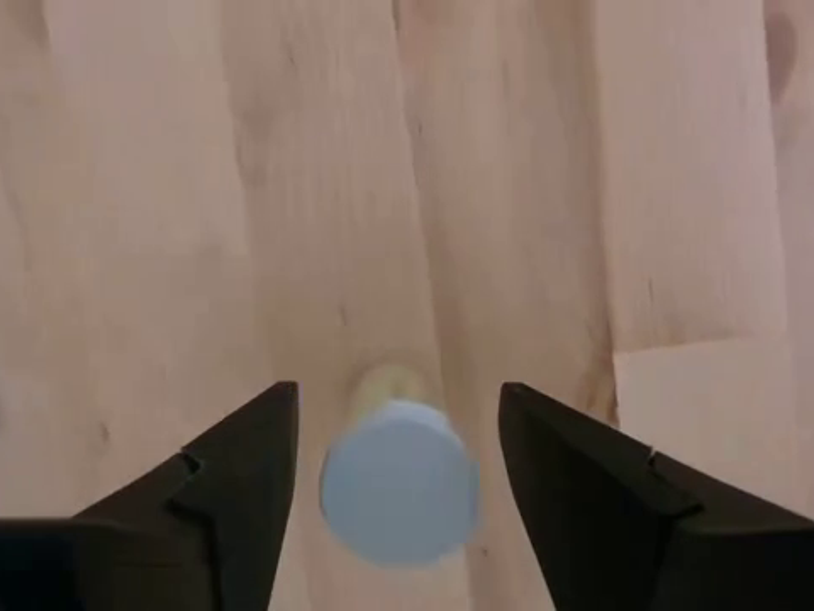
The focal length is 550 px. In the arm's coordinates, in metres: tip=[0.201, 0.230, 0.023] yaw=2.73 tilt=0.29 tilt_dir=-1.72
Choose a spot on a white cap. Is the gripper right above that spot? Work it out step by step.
White cap: pixel (397, 481)
Going straight down, the gripper lands at: (408, 403)
Offset right in the picture: about -0.002 m
Offset up in the picture: about -0.010 m
Picture right, in the arm's axes = (cos(yaw), sin(yaw)) = (cos(2.73), sin(2.73)) = (-0.916, 0.400)
Picture up, in the arm's axes = (-sin(yaw), cos(yaw)) = (-0.400, -0.916)
Move = offset right * picture right + offset up * picture up = -0.002 * (-0.916, 0.400) + (-0.010) * (-0.400, -0.916) = (0.006, 0.008) m
New position = tip + move = (0.201, 0.230) + (0.006, 0.008) = (0.207, 0.238) m
Length of the move = sqrt(0.006^2 + 0.008^2) = 0.010 m
Lined up (within 0.02 m)? 0.010 < 0.02, so yes
